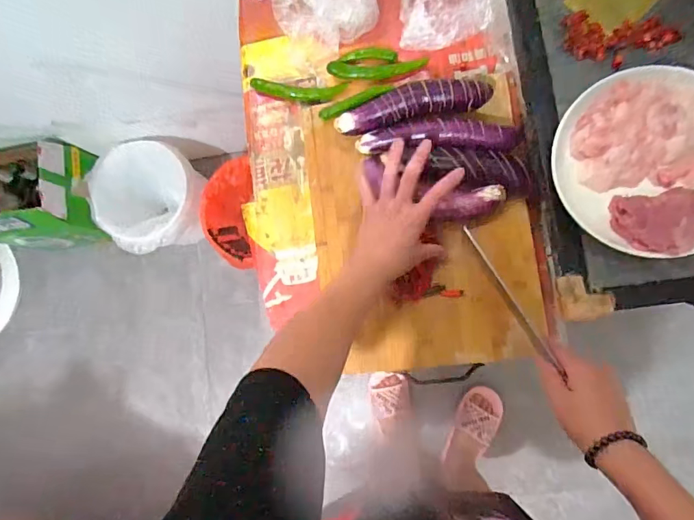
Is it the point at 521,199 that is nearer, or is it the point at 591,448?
the point at 591,448

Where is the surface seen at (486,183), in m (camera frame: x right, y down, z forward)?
(0.186, -0.102, 0.607)

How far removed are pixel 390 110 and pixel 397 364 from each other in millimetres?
350

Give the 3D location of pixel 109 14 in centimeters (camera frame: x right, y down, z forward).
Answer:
(-53.1, -55.0, 101.6)

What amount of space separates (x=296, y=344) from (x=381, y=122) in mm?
341

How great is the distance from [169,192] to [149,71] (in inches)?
13.66

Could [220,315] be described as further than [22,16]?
Yes

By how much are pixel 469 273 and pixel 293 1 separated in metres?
0.462

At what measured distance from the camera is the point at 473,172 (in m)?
0.607

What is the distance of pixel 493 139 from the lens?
1.942 ft

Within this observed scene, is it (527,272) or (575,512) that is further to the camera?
(575,512)

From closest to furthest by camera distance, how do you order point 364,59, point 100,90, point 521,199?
1. point 521,199
2. point 364,59
3. point 100,90

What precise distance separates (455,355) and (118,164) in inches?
40.43

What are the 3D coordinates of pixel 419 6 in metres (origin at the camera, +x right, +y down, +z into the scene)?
(0.105, -0.367, 0.658)

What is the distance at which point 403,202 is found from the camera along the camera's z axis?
1.847ft

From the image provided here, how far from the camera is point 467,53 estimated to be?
66.0cm

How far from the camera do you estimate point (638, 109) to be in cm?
47.6

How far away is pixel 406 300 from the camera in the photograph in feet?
2.132

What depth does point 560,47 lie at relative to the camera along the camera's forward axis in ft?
1.670

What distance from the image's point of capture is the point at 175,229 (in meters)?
1.192

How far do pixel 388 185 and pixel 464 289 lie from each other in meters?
0.185

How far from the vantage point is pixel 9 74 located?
935 millimetres

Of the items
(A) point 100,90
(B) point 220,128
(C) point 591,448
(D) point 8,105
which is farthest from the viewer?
(B) point 220,128
